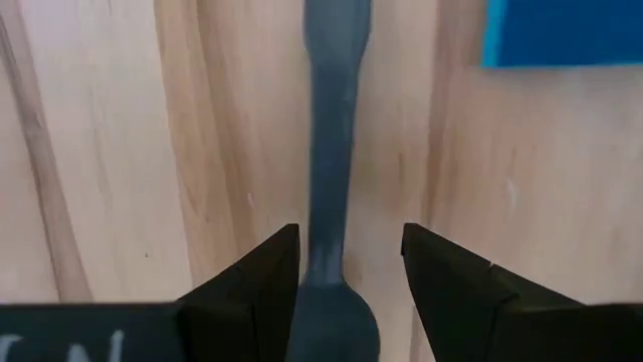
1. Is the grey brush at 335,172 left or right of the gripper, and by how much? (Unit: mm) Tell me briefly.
For the grey brush at 335,172: 6 mm to the left.
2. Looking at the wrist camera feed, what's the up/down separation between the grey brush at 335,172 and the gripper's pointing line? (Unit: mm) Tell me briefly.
About 19 mm up.
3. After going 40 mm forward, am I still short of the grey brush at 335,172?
no
